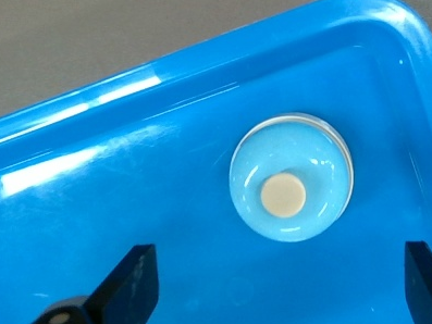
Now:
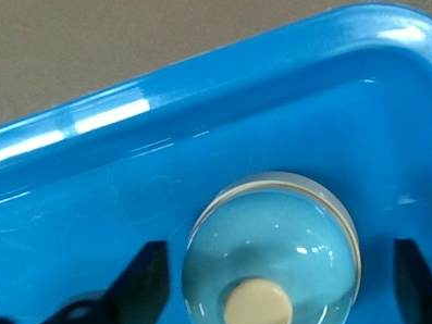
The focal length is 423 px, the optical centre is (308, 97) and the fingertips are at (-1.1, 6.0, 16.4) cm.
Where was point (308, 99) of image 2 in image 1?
[315, 61]
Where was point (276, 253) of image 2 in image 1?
[295, 160]
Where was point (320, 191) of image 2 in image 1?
[325, 125]
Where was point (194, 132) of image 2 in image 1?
[230, 85]
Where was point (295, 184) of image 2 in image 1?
[307, 119]
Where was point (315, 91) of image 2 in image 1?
[320, 56]
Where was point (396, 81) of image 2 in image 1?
[378, 47]
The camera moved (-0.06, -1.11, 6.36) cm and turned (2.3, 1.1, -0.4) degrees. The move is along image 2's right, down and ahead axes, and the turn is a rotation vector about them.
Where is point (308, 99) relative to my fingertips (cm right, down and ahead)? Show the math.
Same point in image 1: (315, 61)
Lens distortion: small
With the camera's turn undone = (315, 61) rotated by (-2.3, -1.1, 0.4) degrees = (307, 78)
Disparity in y = 78 - 99 = -21 px
Pixels from centre = 78 - 97 = -19 px
Depth = (focal length · move down - pixels from centre · move ahead) / disparity = (423 · (-1.11) - (-19) · 6.36) / (-21) = (-469.53 - (-120.84)) / (-21) = -348.69 / (-21) = 16.6 cm
Right of the camera = (x - centre x) · depth / focal length = (308 - 308) · 16.6 / 423 = 0.0 cm
Down from the camera = (y - centre y) · depth / focal length = (99 - 97) · 16.6 / 423 = 0.1 cm
From the fingertips = (right, down, depth) - fingertips = (0.0, 0.1, 16.6) - (-1.1, 6.0, 16.4) = (1.1, -5.9, 0.2) cm
Would the fingertips close on that exact spot? no
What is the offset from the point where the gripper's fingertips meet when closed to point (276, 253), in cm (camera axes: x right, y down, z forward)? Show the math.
Same point in image 1: (295, 160)
Lens distortion: small
With the camera's turn undone = (295, 160) rotated by (-2.3, -1.1, 0.4) degrees = (286, 177)
Disparity in y = 177 - 253 = -76 px
Pixels from centre = 177 - 97 = 80 px
Depth = (focal length · move down - pixels from centre · move ahead) / disparity = (423 · (-1.11) - 80 · 6.36) / (-76) = (-469.53 - 508.8) / (-76) = -978.33 / (-76) = 12.9 cm
Right of the camera = (x - centre x) · depth / focal length = (276 - 308) · 12.9 / 423 = -1.0 cm
Down from the camera = (y - centre y) · depth / focal length = (253 - 97) · 12.9 / 423 = 4.8 cm
From the fingertips = (right, down, depth) - fingertips = (-1.0, 4.8, 12.9) - (-1.1, 6.0, 16.4) = (0.1, -1.2, -3.5) cm
Would the fingertips close on that exact spot? maybe
